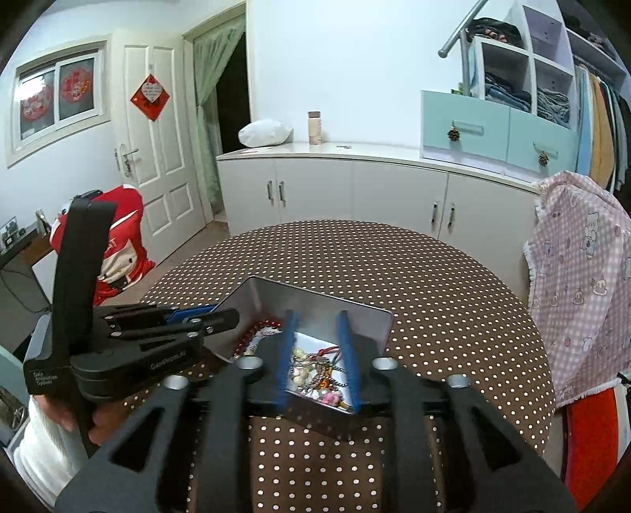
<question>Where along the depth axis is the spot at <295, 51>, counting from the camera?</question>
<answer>The distance between the lens and the spot at <295, 51> is 1.099 m.</answer>
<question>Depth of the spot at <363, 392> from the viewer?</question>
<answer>The camera sees the spot at <363, 392> at a depth of 0.071 m.</answer>
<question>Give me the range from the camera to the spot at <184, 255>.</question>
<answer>Along the camera's viewing axis, the spot at <184, 255> is 1.796 m out.</answer>
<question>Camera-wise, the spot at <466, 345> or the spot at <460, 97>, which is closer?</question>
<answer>Between the spot at <466, 345> and the spot at <460, 97>, the lens is nearest to the spot at <466, 345>.</answer>
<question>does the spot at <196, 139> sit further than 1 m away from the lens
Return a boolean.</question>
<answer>True</answer>
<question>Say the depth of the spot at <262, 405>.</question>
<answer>The spot at <262, 405> lies at roughly 0.067 m from the camera.</answer>
